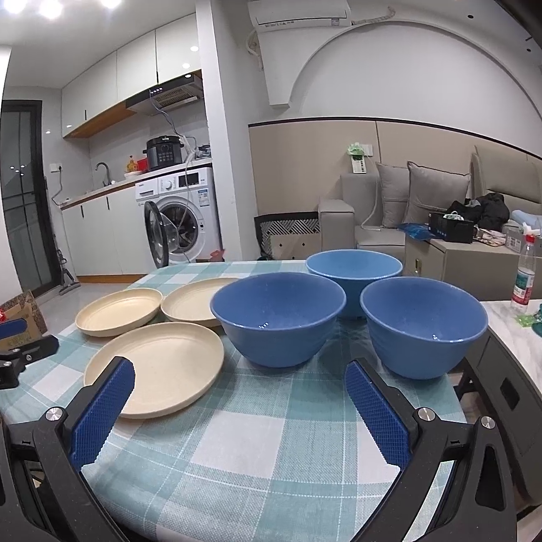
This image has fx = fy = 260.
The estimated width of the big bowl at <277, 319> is 12.2 cm.
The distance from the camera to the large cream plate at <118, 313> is 51.5 cm.
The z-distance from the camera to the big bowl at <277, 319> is 37.9 cm.
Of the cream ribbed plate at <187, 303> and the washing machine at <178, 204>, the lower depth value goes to the cream ribbed plate.
